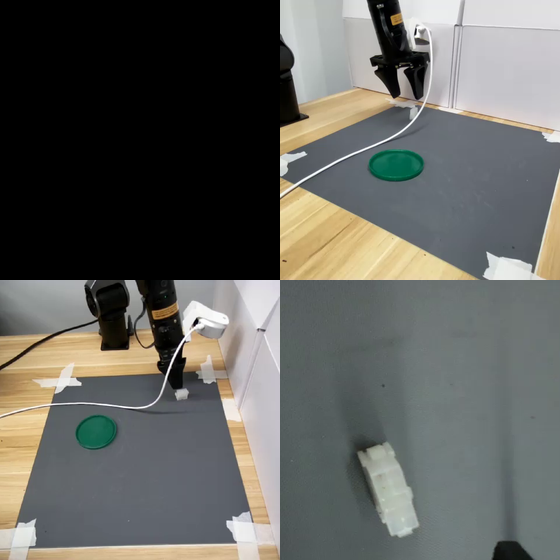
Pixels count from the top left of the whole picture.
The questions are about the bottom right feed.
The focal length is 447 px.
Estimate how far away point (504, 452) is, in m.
0.163
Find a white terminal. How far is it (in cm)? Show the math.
Pixel: (388, 490)
Edges: (374, 445), (406, 535)
Apparent span = sqrt((406 - 374)**2 + (535 - 445)**2) = 96 px
Actual span ~ 3.0 cm
Distance from the camera = focal length * actual span / apparent span = 447 * 3.0 / 96 = 14.0 cm
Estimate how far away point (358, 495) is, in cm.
16.1
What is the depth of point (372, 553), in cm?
16.8
